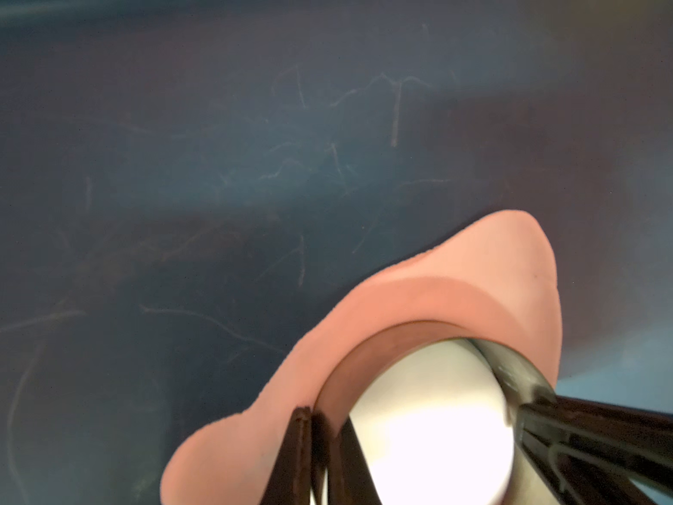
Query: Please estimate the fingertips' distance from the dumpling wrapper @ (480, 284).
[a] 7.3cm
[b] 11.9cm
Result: a
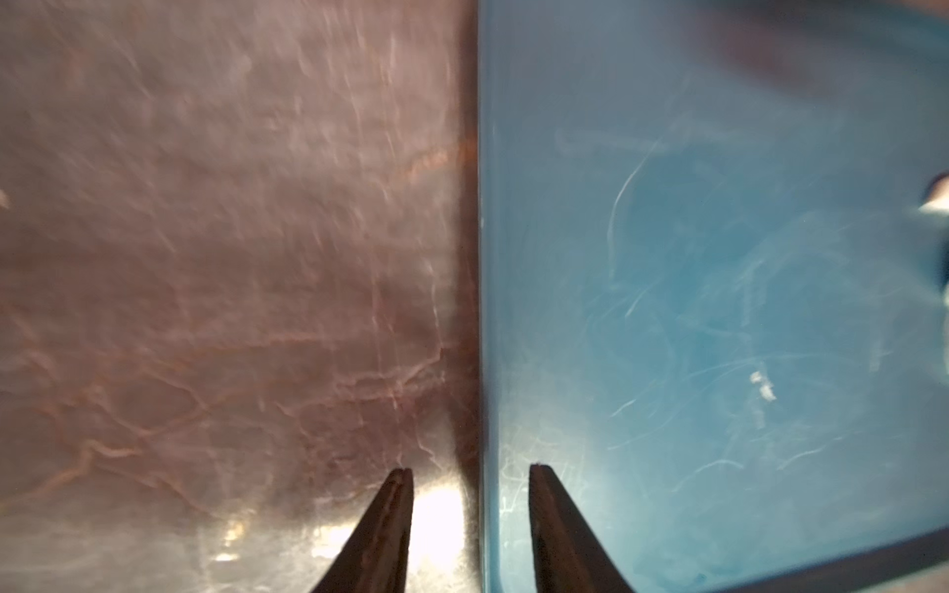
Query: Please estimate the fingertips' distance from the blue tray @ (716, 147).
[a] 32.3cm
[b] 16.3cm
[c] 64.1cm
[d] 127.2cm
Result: b
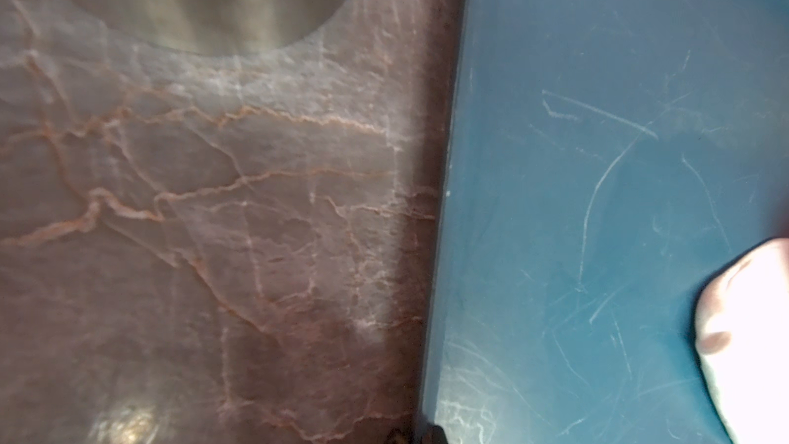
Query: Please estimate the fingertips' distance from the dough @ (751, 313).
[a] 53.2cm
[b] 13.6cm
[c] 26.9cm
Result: b
